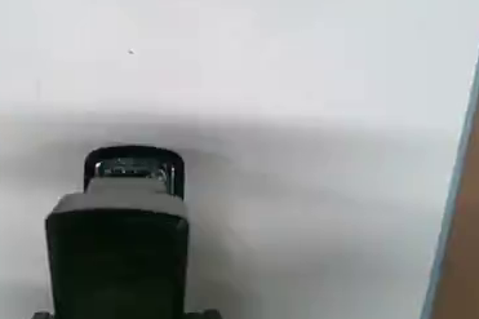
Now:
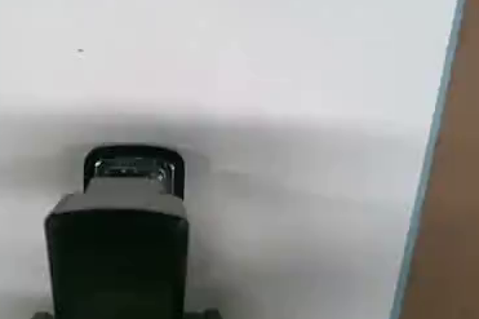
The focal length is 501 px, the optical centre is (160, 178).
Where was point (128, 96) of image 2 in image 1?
[175, 96]
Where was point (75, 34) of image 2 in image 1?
[126, 38]
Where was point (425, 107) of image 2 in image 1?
[458, 106]
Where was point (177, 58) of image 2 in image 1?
[221, 60]
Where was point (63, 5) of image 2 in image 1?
[115, 11]
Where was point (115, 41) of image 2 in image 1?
[163, 45]
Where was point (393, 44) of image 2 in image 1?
[427, 46]
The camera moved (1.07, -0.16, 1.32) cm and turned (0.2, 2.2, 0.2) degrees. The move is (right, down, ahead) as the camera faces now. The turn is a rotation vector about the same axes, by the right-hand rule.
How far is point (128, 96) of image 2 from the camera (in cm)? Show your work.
Match in image 1: (175, 96)
Lens distortion: small
Without the rotation = (175, 96) rotated by (-0.2, -2.2, -0.2) degrees = (155, 98)
Shift in x = 155 − 128 = 27 px
Pixels from centre = 155 − 160 = -5 px
Depth = (focal length × move right − pixels from centre × move ahead) / shift = (501 × 1.07 − (-5) × 1.32) / 27 = (536.07 − (-6.6)) / 27 = 542.67 / 27 = 20.1 cm
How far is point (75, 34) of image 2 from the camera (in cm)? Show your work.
Match in image 1: (126, 38)
Lens distortion: small
Without the rotation = (126, 38) rotated by (-0.2, -2.2, -0.2) degrees = (106, 40)
Shift in x = 106 − 75 = 31 px
Pixels from centre = 106 − 160 = -54 px
Depth = (focal length × move right − pixels from centre × move ahead) / shift = (501 × 1.07 − (-54) × 1.32) / 31 = (536.07 − (-71.28)) / 31 = 607.35 / 31 = 19.6 cm
